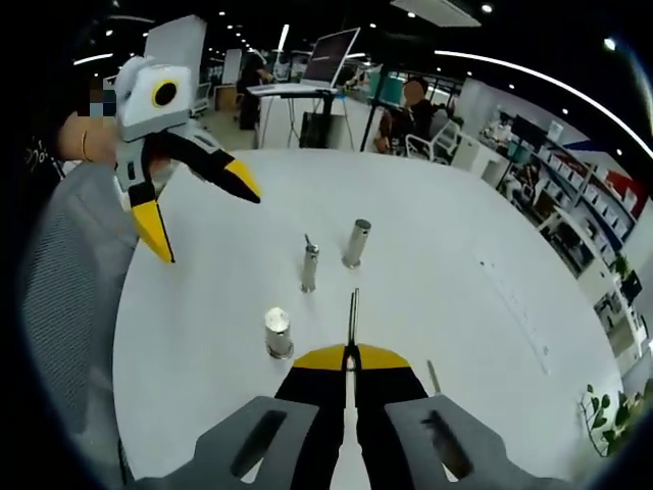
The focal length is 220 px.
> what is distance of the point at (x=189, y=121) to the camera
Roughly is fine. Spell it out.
Sixteen centimetres.
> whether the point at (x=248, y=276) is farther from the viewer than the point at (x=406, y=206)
No.
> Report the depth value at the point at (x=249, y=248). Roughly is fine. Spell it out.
Twenty-seven centimetres.
